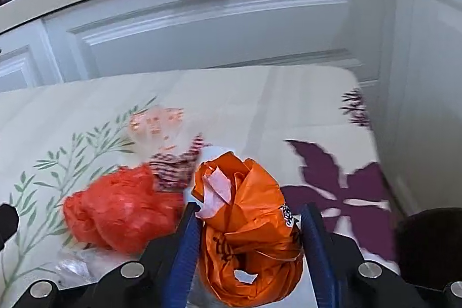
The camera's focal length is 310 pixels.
Which way the black trash bin at (447,244) moves to reach the orange bag at (250,233), left or right in the image: left.
The depth of the orange bag at (250,233) relative to the black trash bin at (447,244), from the camera's perspective: closer.
